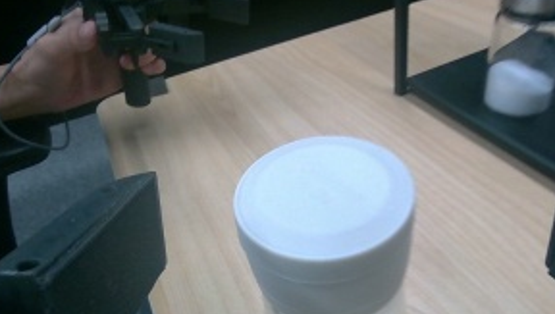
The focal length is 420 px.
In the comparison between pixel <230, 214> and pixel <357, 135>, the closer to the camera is pixel <230, 214>.
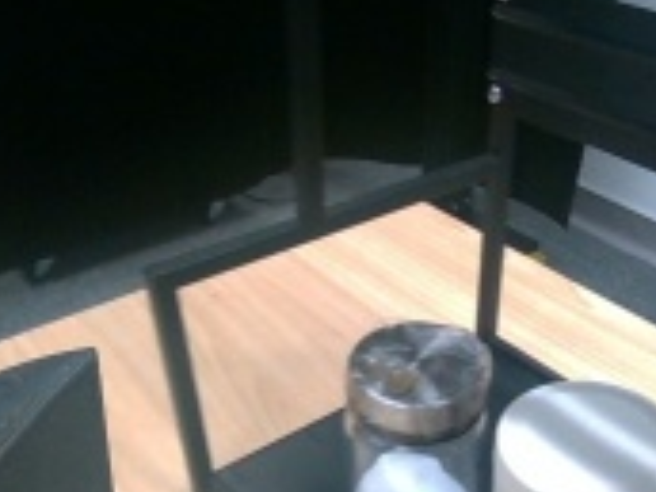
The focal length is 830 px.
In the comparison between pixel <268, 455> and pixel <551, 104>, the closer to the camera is pixel <551, 104>.
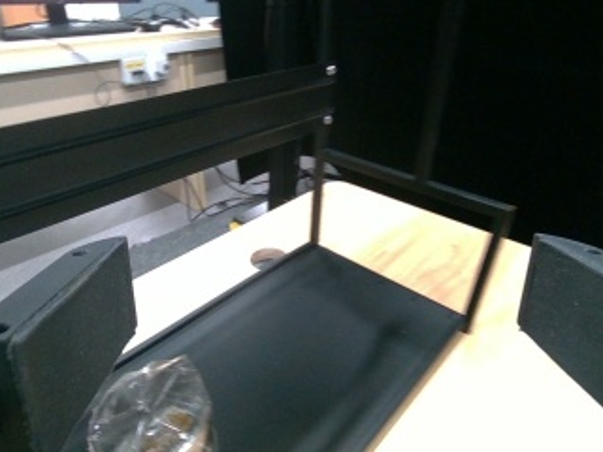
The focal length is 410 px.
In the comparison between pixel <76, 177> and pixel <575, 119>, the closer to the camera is pixel <76, 177>.
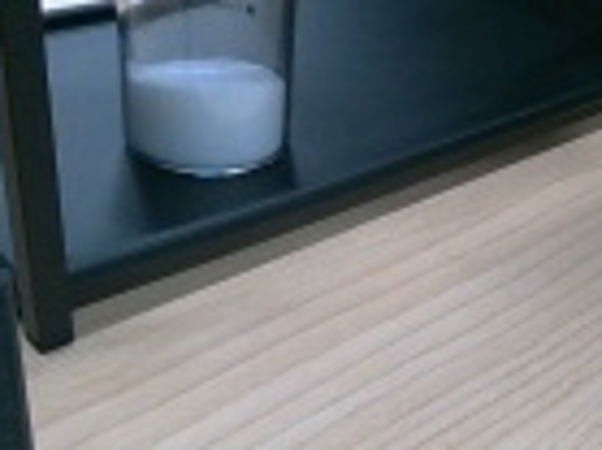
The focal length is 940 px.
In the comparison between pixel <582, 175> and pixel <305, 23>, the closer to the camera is pixel <582, 175>.
